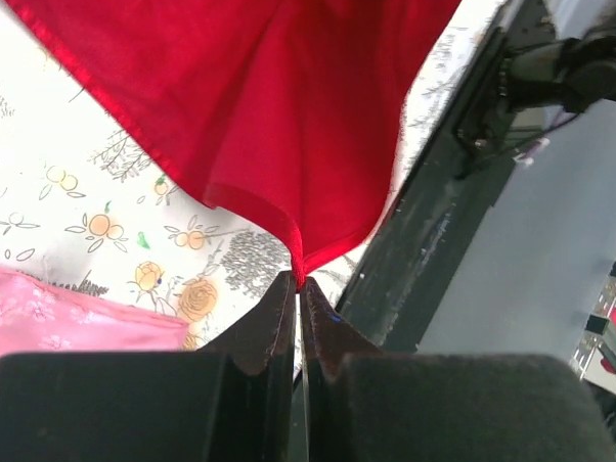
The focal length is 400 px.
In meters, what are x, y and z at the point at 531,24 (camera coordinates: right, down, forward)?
(0.246, -0.228, 0.442)

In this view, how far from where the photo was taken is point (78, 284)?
23.6 cm

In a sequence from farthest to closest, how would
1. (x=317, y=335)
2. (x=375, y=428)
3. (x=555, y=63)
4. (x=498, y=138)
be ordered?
(x=498, y=138)
(x=555, y=63)
(x=317, y=335)
(x=375, y=428)

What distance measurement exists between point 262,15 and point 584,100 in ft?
0.959

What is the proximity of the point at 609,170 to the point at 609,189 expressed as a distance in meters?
0.032

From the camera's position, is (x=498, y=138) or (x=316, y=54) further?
(x=498, y=138)

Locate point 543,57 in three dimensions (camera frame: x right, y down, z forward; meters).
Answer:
(0.226, -0.166, 0.386)

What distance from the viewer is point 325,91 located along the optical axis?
0.274m

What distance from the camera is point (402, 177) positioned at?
37.4 centimetres

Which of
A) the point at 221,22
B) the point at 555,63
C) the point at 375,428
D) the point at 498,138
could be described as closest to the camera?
the point at 375,428

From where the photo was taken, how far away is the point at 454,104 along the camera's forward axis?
39.9 centimetres

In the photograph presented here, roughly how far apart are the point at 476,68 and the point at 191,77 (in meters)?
0.296

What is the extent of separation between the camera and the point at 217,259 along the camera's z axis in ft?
0.930

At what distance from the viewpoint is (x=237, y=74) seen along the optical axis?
263 mm

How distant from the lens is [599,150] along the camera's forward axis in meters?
0.595

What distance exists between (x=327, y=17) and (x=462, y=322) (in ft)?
1.164

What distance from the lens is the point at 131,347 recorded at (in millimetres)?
244

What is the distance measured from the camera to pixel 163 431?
0.098 ft

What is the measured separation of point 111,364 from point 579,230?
0.708 m

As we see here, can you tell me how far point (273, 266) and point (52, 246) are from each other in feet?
0.486

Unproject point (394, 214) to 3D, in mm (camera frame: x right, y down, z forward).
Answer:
(81, -16, 377)

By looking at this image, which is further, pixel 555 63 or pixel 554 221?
pixel 554 221

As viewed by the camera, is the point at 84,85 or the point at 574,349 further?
the point at 574,349
